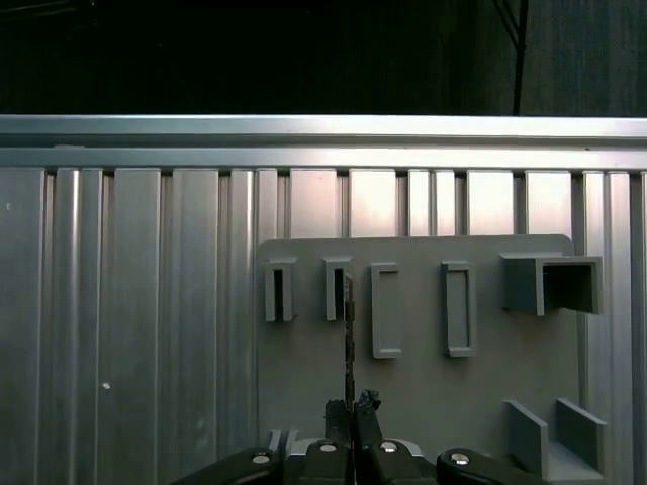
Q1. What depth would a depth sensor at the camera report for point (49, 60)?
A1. 110.0 centimetres

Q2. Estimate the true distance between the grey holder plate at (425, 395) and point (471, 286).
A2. 7.7 centimetres

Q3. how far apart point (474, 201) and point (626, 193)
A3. 10.5 centimetres

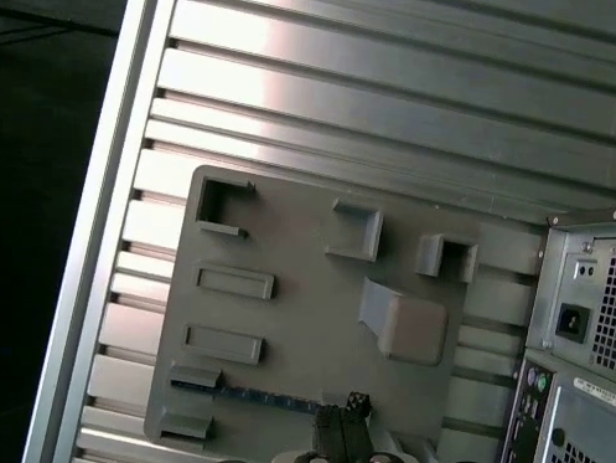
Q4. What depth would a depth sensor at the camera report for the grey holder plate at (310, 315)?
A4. 36.4 centimetres

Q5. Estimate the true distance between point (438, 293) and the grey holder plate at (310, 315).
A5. 9.7 centimetres

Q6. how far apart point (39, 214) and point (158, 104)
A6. 95.9 centimetres

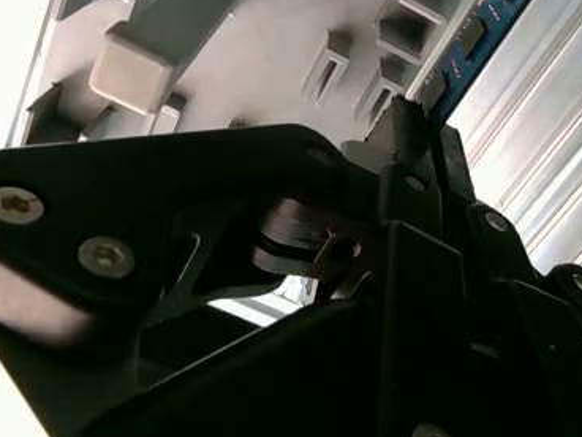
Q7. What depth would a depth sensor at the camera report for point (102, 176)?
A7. 9.1 centimetres

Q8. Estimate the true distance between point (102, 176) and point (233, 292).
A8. 3.2 centimetres

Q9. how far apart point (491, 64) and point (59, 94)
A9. 27.5 centimetres

